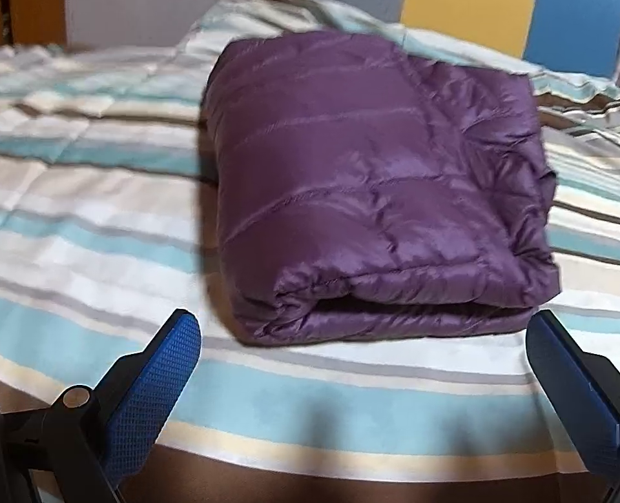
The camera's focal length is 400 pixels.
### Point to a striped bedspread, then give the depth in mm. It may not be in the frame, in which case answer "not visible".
<41, 186>, 307 millimetres

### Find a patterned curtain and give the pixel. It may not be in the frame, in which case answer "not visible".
not visible

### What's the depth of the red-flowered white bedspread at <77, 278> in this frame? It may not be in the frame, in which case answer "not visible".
not visible

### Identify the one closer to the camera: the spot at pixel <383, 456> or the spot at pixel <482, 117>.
the spot at pixel <383, 456>

